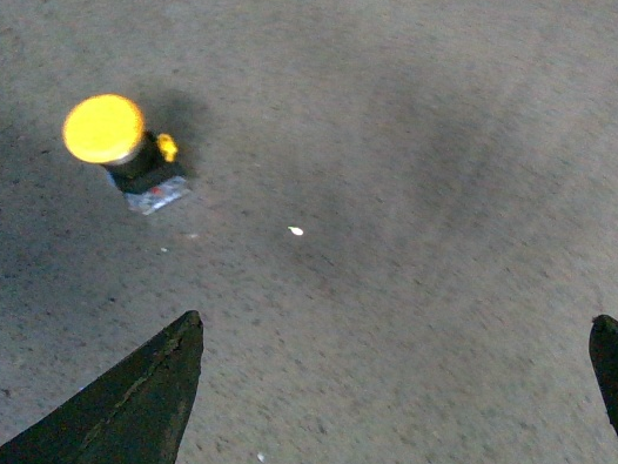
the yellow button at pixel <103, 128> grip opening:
3 cm
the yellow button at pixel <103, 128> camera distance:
21 cm
